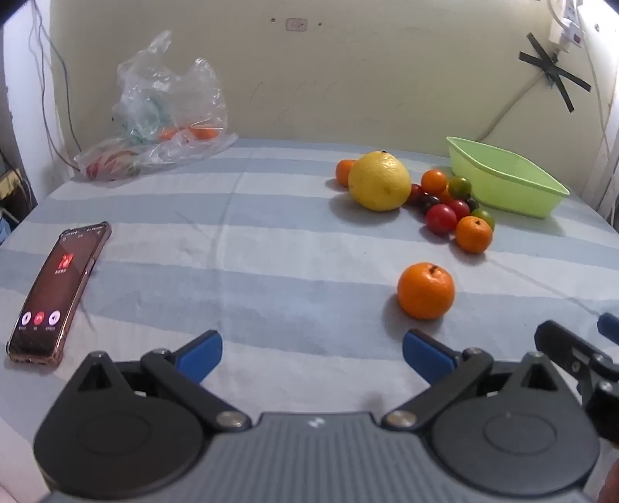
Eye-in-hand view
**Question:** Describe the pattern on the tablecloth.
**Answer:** The tablecloth has broad, alternating white and grey-blue stripes.

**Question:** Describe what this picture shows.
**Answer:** A black gripper with blue tips faces a table with a striped cloth, holding a phone, a clear plastic bag, a light green tub and an assortment of orange, yellow, red and green produce, with a pale wall behind.

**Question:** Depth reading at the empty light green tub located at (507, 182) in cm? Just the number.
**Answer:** 28.4

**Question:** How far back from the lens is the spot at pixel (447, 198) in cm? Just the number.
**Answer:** 28.2

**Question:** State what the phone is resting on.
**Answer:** The phone is resting on a table covered with a striped cloth.

